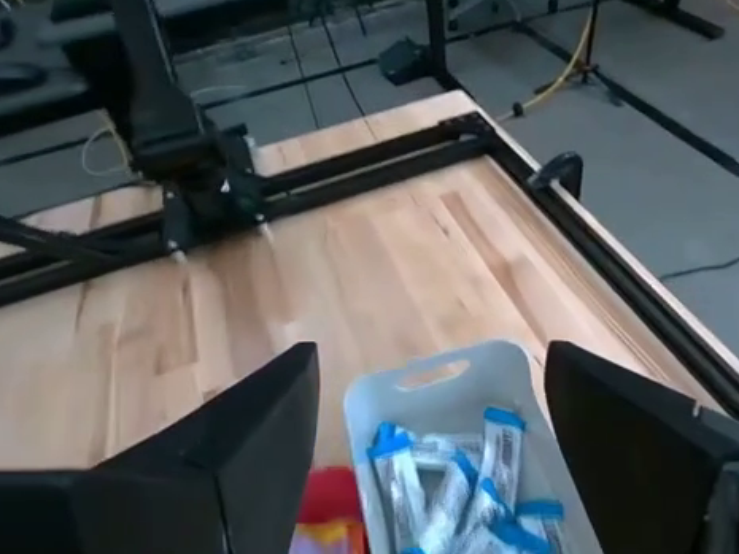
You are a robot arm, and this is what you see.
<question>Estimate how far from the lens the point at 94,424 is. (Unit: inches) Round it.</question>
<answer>19</answer>
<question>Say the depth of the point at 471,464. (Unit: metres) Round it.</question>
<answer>0.39</answer>
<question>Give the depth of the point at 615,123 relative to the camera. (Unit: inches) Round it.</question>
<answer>86</answer>
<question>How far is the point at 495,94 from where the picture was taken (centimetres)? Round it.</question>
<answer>245</answer>
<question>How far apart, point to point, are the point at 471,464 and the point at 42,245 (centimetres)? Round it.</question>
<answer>52</answer>
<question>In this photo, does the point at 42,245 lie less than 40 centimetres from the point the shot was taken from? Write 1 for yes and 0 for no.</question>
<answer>0</answer>
